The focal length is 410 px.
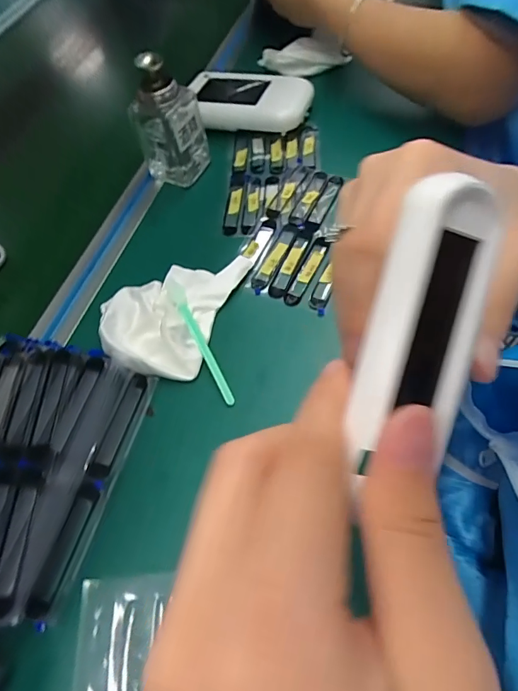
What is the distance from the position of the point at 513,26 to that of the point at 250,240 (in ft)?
0.845

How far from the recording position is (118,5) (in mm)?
853

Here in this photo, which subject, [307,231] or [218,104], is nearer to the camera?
[307,231]

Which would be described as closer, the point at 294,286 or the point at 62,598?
the point at 62,598

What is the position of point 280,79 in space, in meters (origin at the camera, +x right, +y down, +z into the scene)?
(0.024, -0.308, 0.476)

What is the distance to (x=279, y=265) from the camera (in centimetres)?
37.5

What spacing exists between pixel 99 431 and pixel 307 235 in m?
0.249

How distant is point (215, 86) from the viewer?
1.592ft

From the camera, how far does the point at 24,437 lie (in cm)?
27.0

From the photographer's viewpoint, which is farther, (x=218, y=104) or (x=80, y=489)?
(x=218, y=104)

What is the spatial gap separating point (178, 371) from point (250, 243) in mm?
146

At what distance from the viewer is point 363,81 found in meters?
0.447

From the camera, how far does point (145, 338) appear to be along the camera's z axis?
341 millimetres

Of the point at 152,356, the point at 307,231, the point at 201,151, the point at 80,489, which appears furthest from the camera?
the point at 201,151

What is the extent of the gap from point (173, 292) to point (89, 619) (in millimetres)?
242

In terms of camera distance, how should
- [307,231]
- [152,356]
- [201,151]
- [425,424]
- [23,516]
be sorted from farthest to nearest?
[201,151] > [307,231] > [152,356] > [23,516] > [425,424]

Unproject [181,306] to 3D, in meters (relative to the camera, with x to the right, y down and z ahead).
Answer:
(-0.065, -0.033, 0.348)

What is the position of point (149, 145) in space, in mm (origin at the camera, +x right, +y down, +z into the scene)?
(-113, -205, 422)

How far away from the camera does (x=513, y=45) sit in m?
0.327

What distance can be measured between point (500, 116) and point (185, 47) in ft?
2.458

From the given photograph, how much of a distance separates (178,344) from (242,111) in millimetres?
306

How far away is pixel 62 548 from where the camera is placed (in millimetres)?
265

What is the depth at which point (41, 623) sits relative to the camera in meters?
0.244
